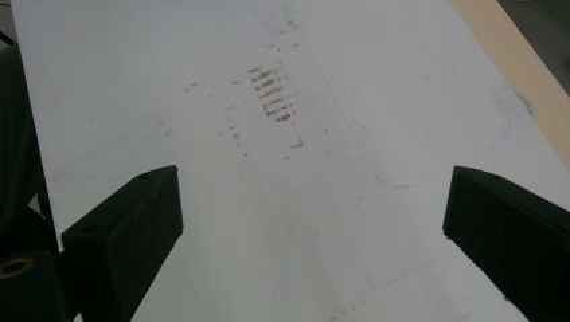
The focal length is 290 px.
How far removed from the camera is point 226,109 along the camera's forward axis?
311 millimetres

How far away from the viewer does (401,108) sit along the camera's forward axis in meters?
0.33

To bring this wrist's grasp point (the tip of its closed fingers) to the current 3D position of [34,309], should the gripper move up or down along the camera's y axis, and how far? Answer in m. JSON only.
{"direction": "down", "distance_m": 0.018}

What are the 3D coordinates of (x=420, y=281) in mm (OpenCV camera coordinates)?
(127, 113, 272)

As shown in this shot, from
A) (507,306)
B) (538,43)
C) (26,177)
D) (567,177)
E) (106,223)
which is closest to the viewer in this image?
(106,223)

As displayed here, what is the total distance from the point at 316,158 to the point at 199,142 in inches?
4.75

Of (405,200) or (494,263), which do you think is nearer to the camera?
(494,263)

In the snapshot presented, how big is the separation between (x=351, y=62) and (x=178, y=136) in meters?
0.21

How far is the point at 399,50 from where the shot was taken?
13.70 inches

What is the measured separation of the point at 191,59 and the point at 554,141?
425 mm

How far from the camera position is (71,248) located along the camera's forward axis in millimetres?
57

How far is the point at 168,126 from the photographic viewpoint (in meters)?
0.30

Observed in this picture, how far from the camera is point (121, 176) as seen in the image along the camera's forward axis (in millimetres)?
284

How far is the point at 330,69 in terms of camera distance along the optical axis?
0.33m

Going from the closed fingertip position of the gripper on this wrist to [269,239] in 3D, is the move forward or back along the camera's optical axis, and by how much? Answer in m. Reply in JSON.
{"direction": "forward", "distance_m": 0.162}

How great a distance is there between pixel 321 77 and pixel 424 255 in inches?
8.40

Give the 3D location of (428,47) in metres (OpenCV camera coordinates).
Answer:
(0.174, -0.137, 0.352)

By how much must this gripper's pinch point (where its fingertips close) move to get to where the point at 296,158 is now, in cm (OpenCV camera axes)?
(0.3, -0.8, 18.7)

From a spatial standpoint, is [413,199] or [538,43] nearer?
[413,199]

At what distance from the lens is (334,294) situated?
0.26 m

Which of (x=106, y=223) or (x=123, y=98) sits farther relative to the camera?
(x=123, y=98)

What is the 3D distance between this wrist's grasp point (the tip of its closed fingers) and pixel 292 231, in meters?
0.18

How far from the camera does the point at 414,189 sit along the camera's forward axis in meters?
0.30

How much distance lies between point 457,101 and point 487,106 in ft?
0.12

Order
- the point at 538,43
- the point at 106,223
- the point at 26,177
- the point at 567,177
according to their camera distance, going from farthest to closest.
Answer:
1. the point at 538,43
2. the point at 26,177
3. the point at 567,177
4. the point at 106,223

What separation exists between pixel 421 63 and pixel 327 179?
186mm

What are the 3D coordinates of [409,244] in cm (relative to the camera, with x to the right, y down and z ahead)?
(12.0, 8.2, 28.1)
